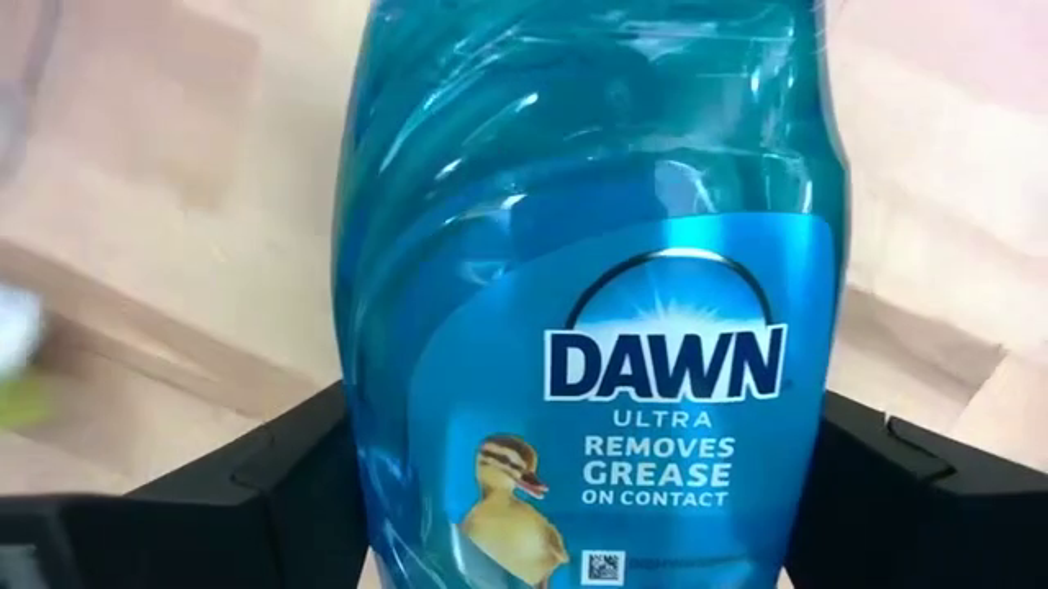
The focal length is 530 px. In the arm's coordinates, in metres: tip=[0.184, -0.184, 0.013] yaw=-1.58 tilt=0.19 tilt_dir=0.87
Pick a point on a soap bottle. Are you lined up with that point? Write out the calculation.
Soap bottle: at (591, 311)
Where the gripper would land: (571, 380)
Offset right in the picture ≈ 0.004 m
Offset up in the picture ≈ 0.027 m
Picture right, in the arm's axes = (cos(yaw), sin(yaw)) = (cos(-1.58), sin(-1.58)) = (-0.009, -1.000)
Picture up, in the arm's axes = (-sin(yaw), cos(yaw)) = (1.000, -0.009)
Move = offset right · picture right + offset up · picture up = 0.004 · (-0.009, -1.000) + 0.027 · (1.000, -0.009) = (0.027, -0.004) m
New position = tip + move = (0.184, -0.184) + (0.027, -0.004) = (0.211, -0.188) m
Length of the move = √(0.027² + (-0.004)²) = 0.027 m
Lined up (within 0.02 m)? 0.027 ≥ 0.02, so no
